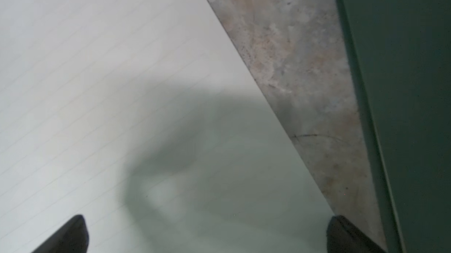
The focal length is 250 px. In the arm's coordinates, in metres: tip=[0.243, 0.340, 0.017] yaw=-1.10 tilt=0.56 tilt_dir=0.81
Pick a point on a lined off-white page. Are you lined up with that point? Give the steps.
Lined off-white page: at (89, 103)
Spot straight below the gripper: (210, 218)
Error right in the picture ~ -0.058 m
Error up in the picture ~ 0.046 m
Picture right, in the arm's axes = (cos(yaw), sin(yaw)) = (cos(-1.10), sin(-1.10)) = (0.454, -0.891)
Picture up, in the arm's axes = (-sin(yaw), cos(yaw)) = (0.891, 0.454)
Move = error right * picture right + error up * picture up = -0.058 * (0.454, -0.891) + 0.046 * (0.891, 0.454) = (0.015, 0.073) m
Target = tip + move = (0.243, 0.340) + (0.015, 0.073) = (0.258, 0.413) m
Length of the move = sqrt(0.015**2 + 0.073**2) = 0.075 m
Lined up (within 0.02 m)? 0.075 >= 0.02, so no
